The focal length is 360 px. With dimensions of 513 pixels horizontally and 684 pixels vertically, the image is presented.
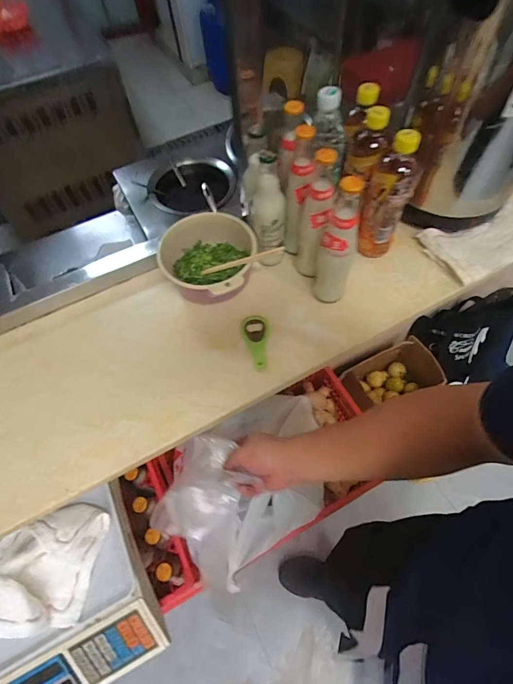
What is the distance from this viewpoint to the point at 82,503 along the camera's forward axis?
1.919 feet

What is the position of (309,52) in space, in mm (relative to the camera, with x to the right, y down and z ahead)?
(334, -1815, 2255)

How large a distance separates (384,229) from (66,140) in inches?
67.35

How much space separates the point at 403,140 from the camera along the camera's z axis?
49.2 centimetres

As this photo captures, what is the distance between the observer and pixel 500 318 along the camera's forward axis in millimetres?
974

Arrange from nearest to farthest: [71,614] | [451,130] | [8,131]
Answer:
[71,614] → [451,130] → [8,131]

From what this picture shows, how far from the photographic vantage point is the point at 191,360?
0.59m

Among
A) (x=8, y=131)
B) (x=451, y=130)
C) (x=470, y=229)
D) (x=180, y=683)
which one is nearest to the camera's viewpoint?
(x=451, y=130)

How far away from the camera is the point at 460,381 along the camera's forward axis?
104.5 cm

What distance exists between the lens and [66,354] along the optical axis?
607 mm

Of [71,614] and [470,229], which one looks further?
[470,229]

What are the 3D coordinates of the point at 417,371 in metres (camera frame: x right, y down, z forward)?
(0.470, 0.086, 1.051)

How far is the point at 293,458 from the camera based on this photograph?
0.50 m

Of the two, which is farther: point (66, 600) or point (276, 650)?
point (276, 650)

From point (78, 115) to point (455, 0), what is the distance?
5.379 feet

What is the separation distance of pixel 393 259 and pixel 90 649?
2.626ft

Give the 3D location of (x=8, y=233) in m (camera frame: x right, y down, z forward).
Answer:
(-1.504, -0.657, 2.184)

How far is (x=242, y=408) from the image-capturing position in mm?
552

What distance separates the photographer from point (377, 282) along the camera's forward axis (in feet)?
2.14

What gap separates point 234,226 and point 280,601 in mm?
1192

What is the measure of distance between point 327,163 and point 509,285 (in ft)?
3.28

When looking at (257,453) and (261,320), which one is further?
(261,320)

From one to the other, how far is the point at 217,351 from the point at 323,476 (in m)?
0.25
